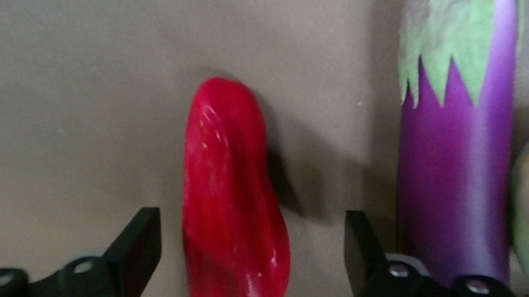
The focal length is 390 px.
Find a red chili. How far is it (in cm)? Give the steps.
Location: (237, 243)
Edges: (183, 203), (277, 203)
Apparent size = 277 - 183 = 94 px
Actual size ≈ 3.3 cm
Depth = focal length · actual size / apparent size = 390 · 3.3 / 94 = 13.7 cm
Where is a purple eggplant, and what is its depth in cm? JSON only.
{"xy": [461, 26], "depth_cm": 11.4}
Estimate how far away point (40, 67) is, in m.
0.16
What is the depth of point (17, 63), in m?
0.16
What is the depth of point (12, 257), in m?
0.18
